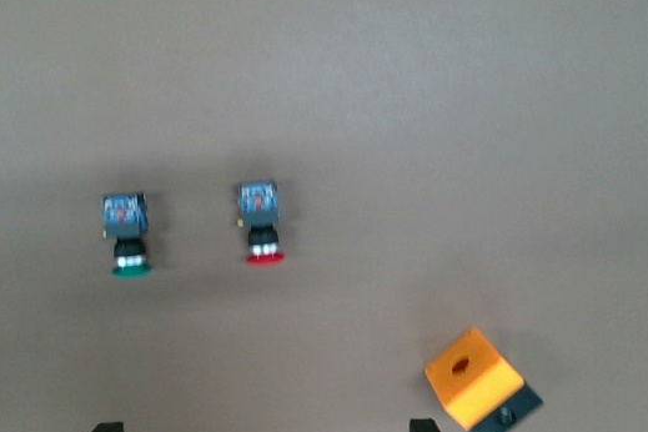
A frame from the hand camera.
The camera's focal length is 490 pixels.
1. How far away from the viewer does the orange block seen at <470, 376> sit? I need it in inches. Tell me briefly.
From the viewpoint of this photo, the orange block seen at <470, 376> is 17.9 in away.
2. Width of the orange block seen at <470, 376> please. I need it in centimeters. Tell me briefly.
The physical width of the orange block seen at <470, 376> comes out to 7.1 cm.
